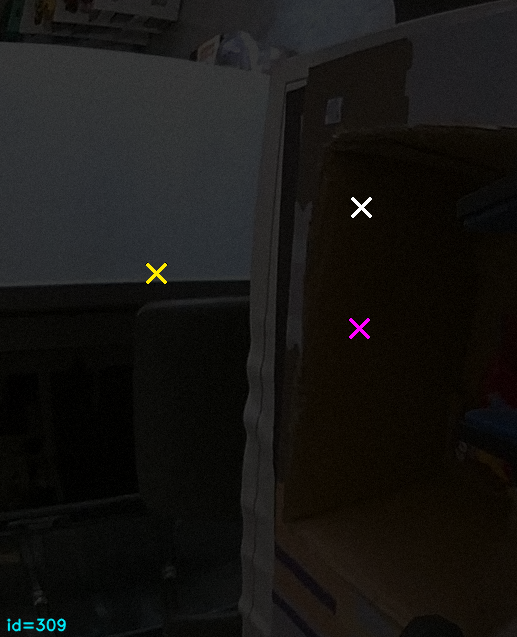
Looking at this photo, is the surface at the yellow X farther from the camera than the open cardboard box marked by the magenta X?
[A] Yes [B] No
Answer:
[A] Yes
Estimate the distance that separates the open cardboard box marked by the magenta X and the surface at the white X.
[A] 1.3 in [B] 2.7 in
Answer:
[B] 2.7 in
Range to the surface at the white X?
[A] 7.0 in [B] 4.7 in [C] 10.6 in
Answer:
[C] 10.6 in
